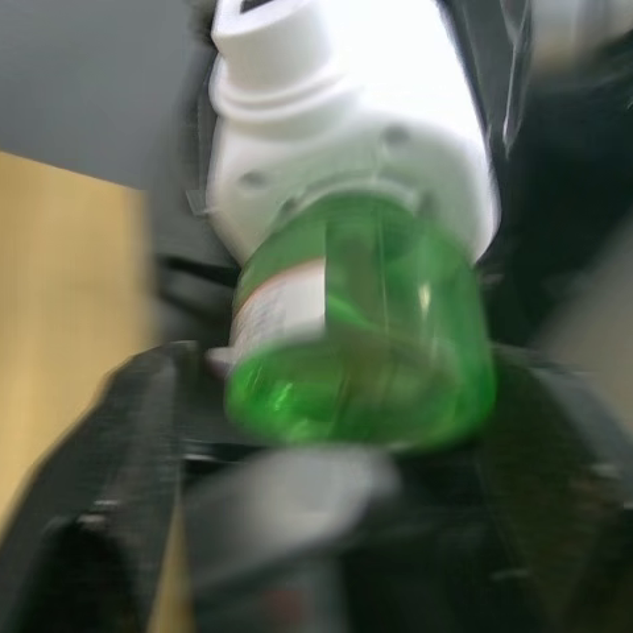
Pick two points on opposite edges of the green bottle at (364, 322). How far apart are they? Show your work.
Physical size ≈ 3.8 cm
Edges: (357, 441), (373, 195)
Apparent size = √((373 − 357)² + (441 − 195)²) = 247 px
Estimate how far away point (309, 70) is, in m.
0.077
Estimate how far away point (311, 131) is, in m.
0.082
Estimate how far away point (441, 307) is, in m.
0.075
